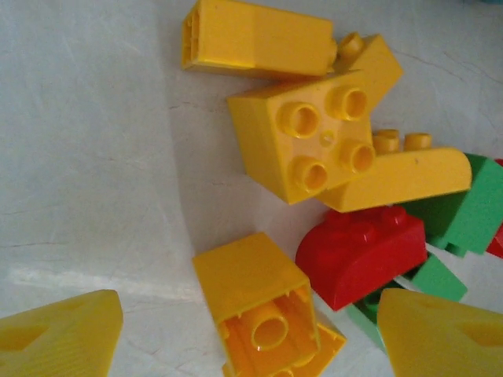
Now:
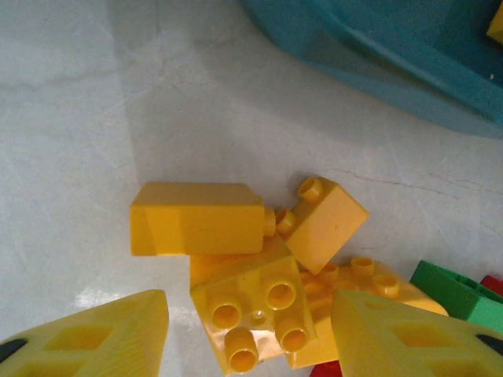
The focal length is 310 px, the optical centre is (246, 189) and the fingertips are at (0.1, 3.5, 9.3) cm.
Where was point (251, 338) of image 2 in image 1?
[320, 157]
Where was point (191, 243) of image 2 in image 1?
[262, 51]
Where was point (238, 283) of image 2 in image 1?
[312, 94]
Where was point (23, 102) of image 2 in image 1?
out of view
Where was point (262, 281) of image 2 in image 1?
[336, 92]
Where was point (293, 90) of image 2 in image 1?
out of view
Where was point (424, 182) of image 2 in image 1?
[438, 60]
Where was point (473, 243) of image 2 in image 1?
[471, 129]
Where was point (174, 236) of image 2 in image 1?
[245, 40]
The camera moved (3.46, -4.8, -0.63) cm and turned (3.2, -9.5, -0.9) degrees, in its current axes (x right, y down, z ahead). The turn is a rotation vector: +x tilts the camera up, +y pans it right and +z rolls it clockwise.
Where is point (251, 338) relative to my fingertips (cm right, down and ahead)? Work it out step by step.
In image 1: (320, 157)
Lens distortion: small
Corrected for the turn = (320, 157) rotated by (-3.2, 9.5, 0.9) degrees = (377, 175)
Disparity in y = 175 − 338 = -163 px
Pixels from centre = 175 − 189 = -14 px
Depth = (focal length × move down − pixels from centre × move ahead) ÷ disparity = (310 × (-4.8) − (-14) × (-0.63)) ÷ (-163) = (-1488 − 8.82) ÷ (-163) = -1496.82 ÷ (-163) = 9.2 cm
Right of the camera = (x − centre x) × depth ÷ focal length = (251 − 246) × 9.2 ÷ 310 = 0.1 cm
Down from the camera = (y − centre y) × depth ÷ focal length = (338 − 189) × 9.2 ÷ 310 = 4.4 cm
Offset = (right, down, depth) − fingertips = (0.1, 4.4, 9.2) − (0.1, 3.5, 9.3) = (0.0, 0.9, -0.1) cm
Between the fingers? yes
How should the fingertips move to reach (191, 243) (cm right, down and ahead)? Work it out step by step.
In image 1: (262, 51)
Lens distortion: small
Corrected for the turn = (262, 51) rotated by (-3.2, 9.5, 0.9) degrees = (316, 69)
Disparity in y = 69 − 243 = -174 px
Pixels from centre = 69 − 189 = -120 px
Depth = (focal length × move down − pixels from centre × move ahead) ÷ disparity = (310 × (-4.8) − (-120) × (-0.63)) ÷ (-174) = (-1488 − 75.6) ÷ (-174) = -1563.6 ÷ (-174) = 9.0 cm
Right of the camera = (x − centre x) × depth ÷ focal length = (191 − 246) × 9.0 ÷ 310 = -1.6 cm
Down from the camera = (y − centre y) × depth ÷ focal length = (243 − 189) × 9.0 ÷ 310 = 1.6 cm
Offset = (right, down, depth) − fingertips = (-1.6, 1.6, 9.0) − (0.1, 3.5, 9.3) = (-1.7, -1.9, -0.3) cm
Between the fingers? no
